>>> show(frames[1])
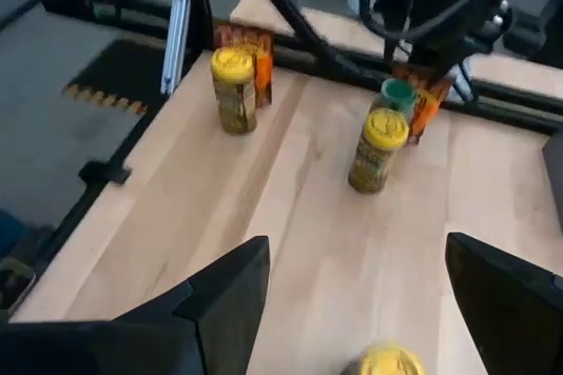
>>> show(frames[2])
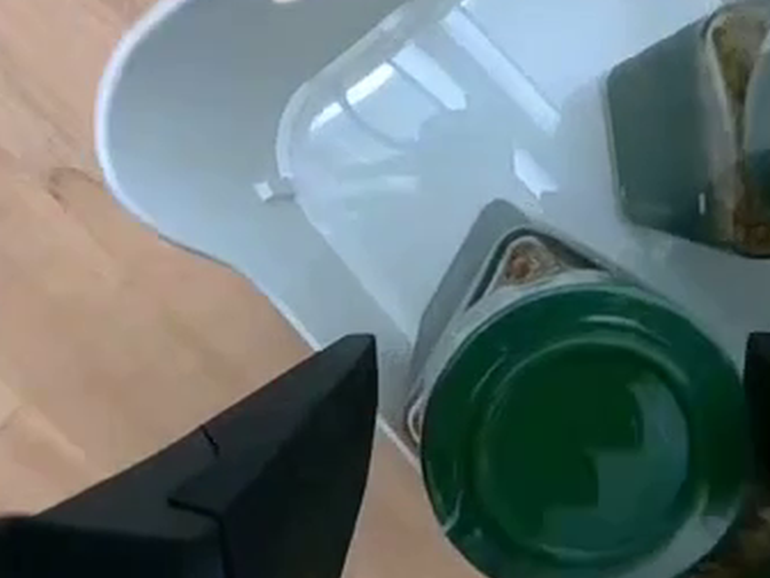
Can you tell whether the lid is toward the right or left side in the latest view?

right

